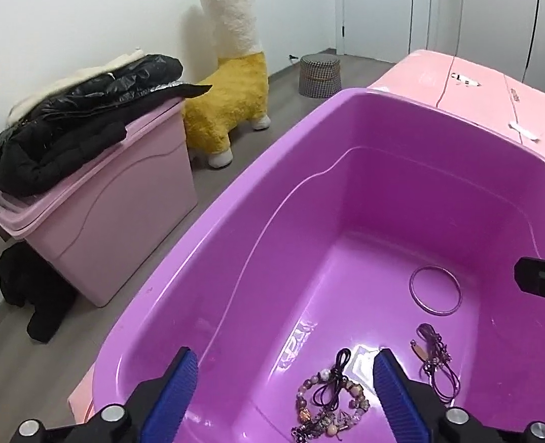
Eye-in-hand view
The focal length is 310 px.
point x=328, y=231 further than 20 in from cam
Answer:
no
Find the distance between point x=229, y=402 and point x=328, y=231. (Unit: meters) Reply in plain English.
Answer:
The 3D distance between point x=229, y=402 and point x=328, y=231 comes to 0.209 m.
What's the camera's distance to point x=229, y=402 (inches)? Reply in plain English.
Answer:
The range from the camera to point x=229, y=402 is 8.4 in.
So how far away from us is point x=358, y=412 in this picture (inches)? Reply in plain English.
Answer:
The depth of point x=358, y=412 is 9.3 in.
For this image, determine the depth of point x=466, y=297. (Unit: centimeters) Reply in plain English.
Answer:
Point x=466, y=297 appears at a camera distance of 31.5 cm.
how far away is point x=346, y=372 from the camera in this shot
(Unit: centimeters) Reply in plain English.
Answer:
Seen from the camera, point x=346, y=372 lies at a depth of 26.6 cm.
